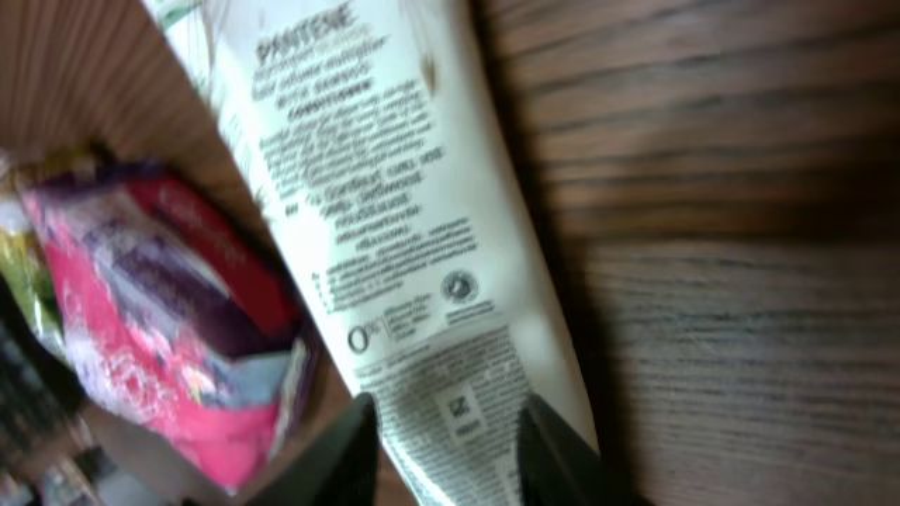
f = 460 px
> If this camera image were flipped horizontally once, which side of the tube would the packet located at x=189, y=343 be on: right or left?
right
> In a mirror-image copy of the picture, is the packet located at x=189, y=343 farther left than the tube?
no
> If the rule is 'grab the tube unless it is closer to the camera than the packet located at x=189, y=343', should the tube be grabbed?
no
